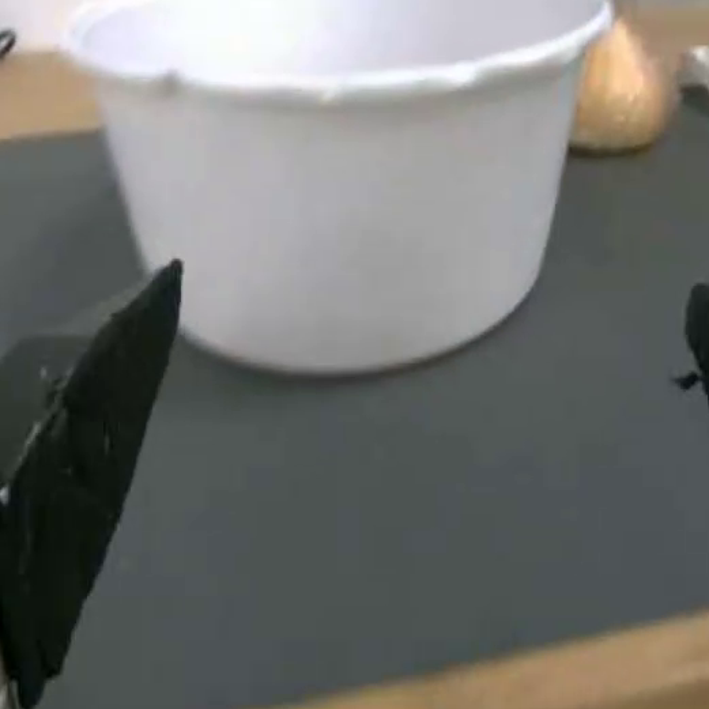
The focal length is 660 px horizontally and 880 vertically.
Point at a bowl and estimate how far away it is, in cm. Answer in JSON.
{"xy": [342, 151], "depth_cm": 20.9}
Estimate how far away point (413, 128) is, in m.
0.209
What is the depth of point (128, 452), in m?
0.109
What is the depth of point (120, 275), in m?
0.323
